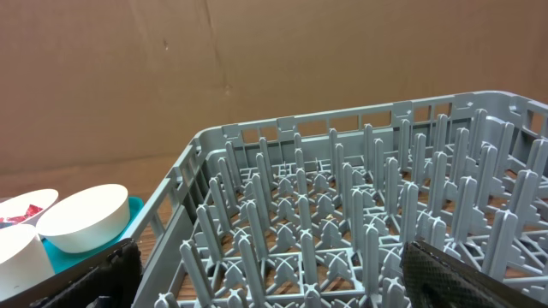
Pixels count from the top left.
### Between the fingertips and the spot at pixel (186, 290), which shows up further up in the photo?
the fingertips

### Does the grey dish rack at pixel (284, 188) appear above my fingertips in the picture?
yes

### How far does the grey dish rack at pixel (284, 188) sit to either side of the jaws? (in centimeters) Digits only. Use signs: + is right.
1.8

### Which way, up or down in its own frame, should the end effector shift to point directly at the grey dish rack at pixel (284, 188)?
down

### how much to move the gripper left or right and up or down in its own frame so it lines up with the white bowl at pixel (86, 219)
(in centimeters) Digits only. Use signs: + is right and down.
-25.6, 17.0

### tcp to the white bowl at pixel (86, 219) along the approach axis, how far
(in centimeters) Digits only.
23.3

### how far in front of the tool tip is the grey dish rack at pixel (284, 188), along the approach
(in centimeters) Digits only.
29.3

